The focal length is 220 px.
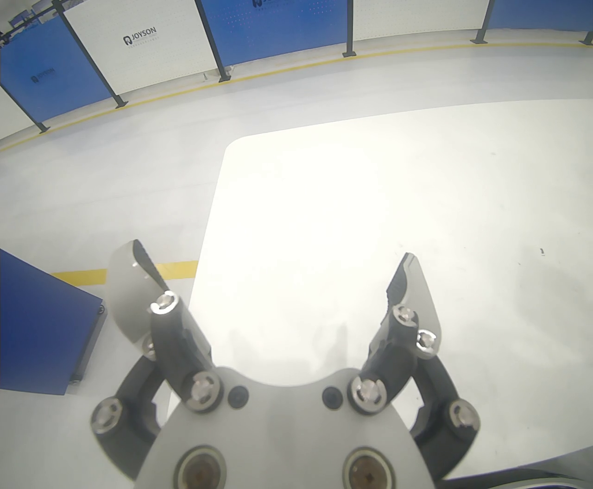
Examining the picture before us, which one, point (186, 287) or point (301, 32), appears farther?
point (301, 32)

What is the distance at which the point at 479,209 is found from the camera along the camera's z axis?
321 millimetres

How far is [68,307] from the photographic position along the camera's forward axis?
1.001 metres

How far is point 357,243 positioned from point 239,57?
3366 mm

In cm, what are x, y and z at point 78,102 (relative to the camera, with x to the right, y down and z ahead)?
(-303.3, -205.7, 293.8)

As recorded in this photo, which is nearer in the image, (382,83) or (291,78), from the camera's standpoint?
(382,83)

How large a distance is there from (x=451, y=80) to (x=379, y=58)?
2.969ft

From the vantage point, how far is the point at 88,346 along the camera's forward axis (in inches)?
43.91

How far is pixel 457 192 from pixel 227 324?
40.2 cm

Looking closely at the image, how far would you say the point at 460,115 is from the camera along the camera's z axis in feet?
1.512

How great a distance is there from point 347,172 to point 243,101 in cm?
241.5

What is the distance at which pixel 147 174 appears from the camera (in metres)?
1.834

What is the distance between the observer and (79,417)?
933 millimetres

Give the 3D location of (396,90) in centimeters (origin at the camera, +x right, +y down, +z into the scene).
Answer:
(96.5, -136.6, 190.7)

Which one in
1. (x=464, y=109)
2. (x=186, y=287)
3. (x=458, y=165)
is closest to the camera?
(x=458, y=165)

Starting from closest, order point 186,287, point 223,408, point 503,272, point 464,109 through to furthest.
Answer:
1. point 223,408
2. point 503,272
3. point 464,109
4. point 186,287

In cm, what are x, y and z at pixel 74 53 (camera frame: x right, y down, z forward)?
(-263.3, -236.1, 239.7)

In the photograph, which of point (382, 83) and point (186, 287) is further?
point (382, 83)

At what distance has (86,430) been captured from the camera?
35.43 inches

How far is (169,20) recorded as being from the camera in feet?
7.359

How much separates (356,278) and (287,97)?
95.51 inches

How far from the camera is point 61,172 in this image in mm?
2183

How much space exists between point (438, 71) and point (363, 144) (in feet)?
8.183
